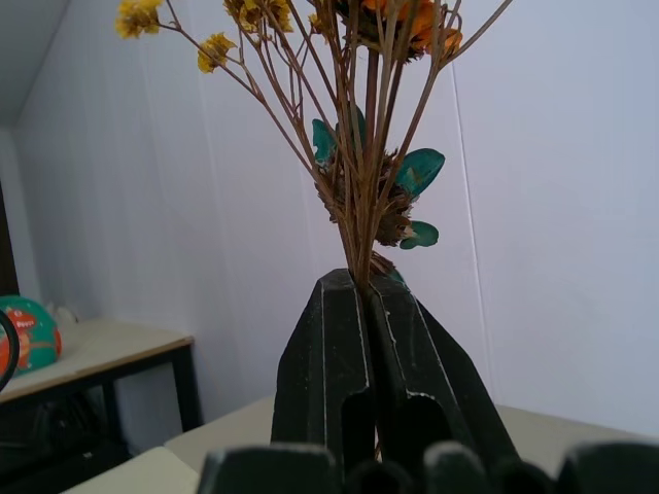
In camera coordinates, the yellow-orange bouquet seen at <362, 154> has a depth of four inches.
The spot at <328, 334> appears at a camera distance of three inches.
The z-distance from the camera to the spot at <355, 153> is four inches.
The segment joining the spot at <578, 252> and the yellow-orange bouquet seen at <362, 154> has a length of twenty-two inches.
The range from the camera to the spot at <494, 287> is twenty-five inches.
